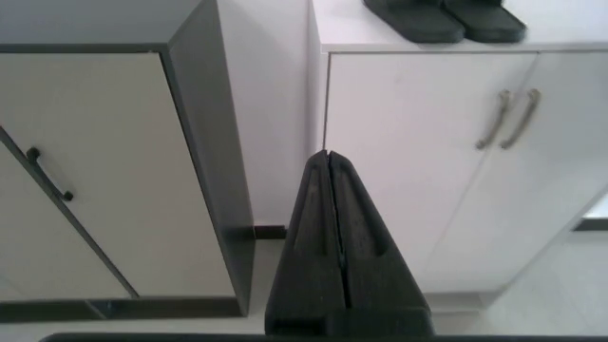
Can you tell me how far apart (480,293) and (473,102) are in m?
0.67

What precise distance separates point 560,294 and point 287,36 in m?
1.00

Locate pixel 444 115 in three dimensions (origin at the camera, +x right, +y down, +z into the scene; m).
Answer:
(0.207, -0.087, 0.451)

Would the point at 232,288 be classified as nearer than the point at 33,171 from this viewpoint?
No

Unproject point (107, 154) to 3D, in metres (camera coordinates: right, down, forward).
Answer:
(-0.292, -0.031, 0.464)

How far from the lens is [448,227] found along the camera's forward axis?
2.132ft

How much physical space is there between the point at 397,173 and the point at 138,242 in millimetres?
538

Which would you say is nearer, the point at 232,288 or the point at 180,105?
the point at 180,105

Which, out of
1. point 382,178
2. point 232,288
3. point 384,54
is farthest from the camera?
point 232,288

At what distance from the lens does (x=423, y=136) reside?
0.48 meters

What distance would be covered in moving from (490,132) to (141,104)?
50.8cm

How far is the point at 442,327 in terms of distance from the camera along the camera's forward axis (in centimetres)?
80.2

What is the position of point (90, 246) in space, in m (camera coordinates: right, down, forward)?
(-0.426, 0.143, 0.620)

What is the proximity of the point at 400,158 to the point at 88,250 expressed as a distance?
2.122 feet

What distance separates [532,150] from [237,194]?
0.62 m

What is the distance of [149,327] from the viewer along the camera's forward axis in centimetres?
79.5

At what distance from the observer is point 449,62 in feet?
1.28

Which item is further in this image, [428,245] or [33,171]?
[428,245]

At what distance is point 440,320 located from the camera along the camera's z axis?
0.81 meters

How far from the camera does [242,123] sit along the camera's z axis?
79.5 cm

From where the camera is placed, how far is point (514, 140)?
474 millimetres

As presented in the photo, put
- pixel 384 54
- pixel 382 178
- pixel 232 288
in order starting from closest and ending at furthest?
pixel 384 54, pixel 382 178, pixel 232 288

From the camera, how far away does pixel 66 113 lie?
41.2 centimetres
